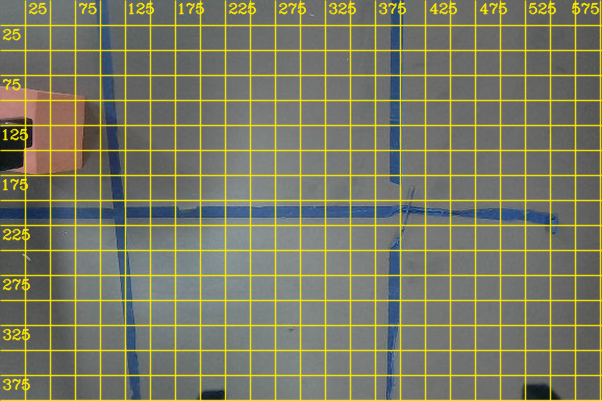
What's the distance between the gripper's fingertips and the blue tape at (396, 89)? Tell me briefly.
28.9 centimeters from the fingertips.

